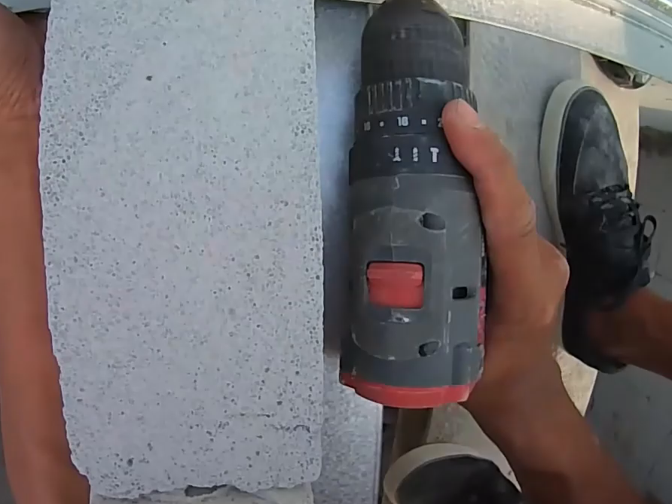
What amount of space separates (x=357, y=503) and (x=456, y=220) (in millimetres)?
143

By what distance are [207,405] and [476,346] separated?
9.3 centimetres

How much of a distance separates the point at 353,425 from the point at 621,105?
474 millimetres

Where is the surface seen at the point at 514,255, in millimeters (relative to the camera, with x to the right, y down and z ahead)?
(62, 1, 152)

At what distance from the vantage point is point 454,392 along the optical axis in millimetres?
149

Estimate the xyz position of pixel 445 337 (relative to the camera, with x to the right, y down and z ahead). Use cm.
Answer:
(3.6, 2.8, 14.7)

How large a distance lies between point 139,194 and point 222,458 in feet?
0.256

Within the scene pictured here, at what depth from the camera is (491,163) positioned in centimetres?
14.2

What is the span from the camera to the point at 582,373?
511 mm

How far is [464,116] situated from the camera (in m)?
0.141

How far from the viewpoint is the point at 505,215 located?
146 millimetres

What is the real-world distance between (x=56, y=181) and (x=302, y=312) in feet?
0.243

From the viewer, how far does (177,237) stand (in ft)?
0.369

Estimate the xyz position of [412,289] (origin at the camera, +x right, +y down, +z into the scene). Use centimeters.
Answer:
(2.5, 1.2, 14.7)

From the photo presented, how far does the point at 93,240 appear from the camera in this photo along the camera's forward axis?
105mm

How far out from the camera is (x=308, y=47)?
11.9cm

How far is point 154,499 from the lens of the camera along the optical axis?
0.396ft

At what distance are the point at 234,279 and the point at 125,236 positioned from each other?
0.100 ft
